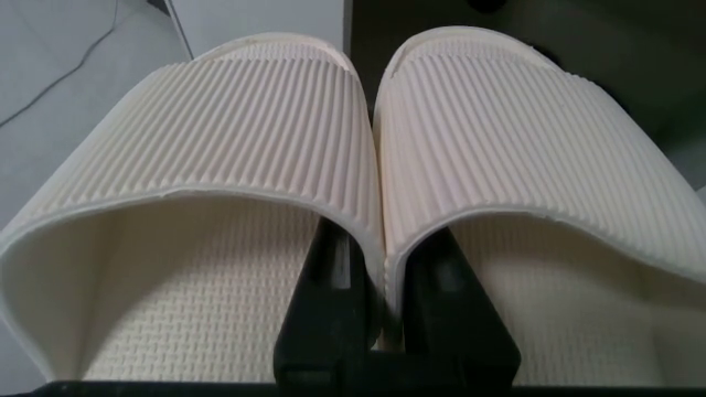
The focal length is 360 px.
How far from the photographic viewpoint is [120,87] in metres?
1.036
